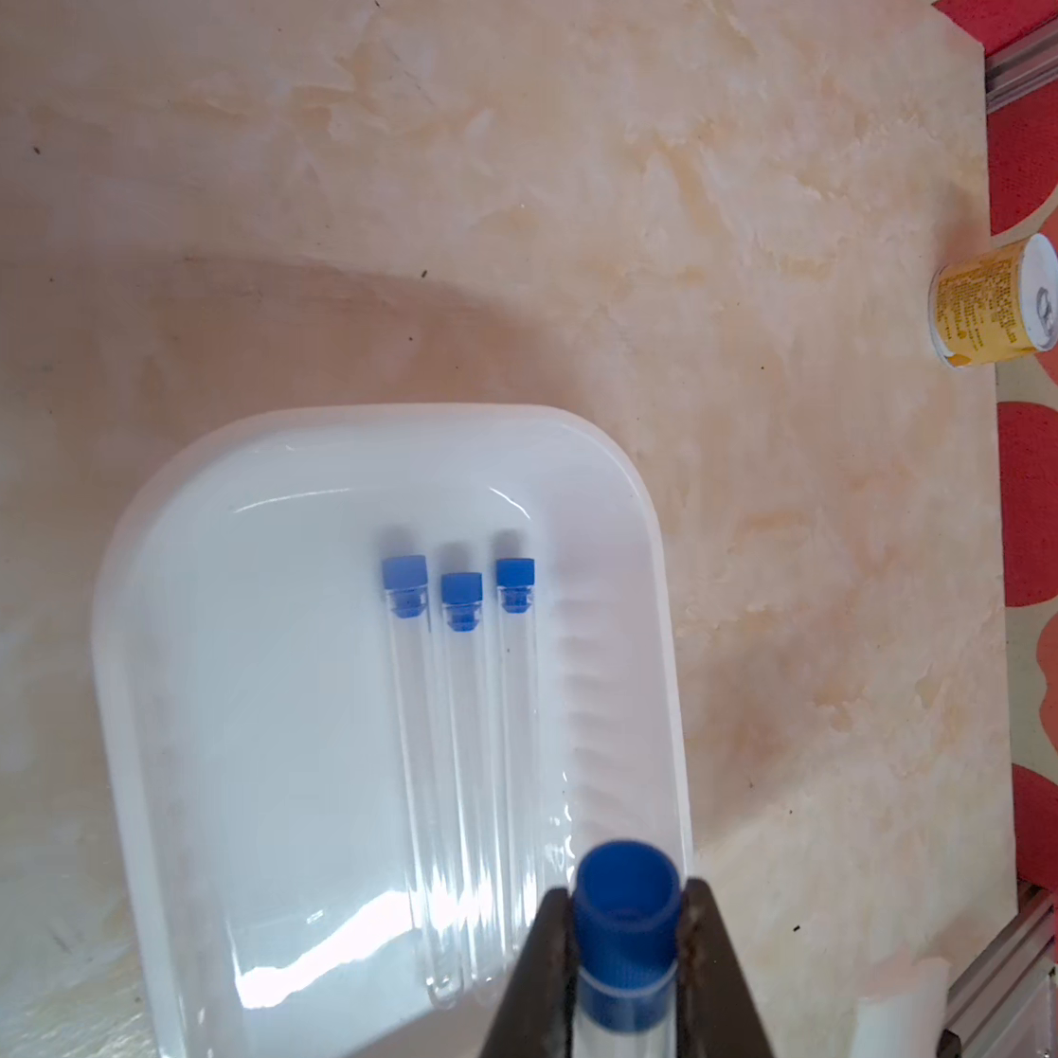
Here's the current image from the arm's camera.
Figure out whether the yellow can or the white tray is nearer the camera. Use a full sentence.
Weighing the white tray against the yellow can for camera distance, the nearer is the white tray.

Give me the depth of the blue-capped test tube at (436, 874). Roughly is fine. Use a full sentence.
In camera coordinates, the blue-capped test tube at (436, 874) has a depth of 25 cm.

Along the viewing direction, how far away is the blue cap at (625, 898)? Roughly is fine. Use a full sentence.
The scene depth at the blue cap at (625, 898) is 9 cm.

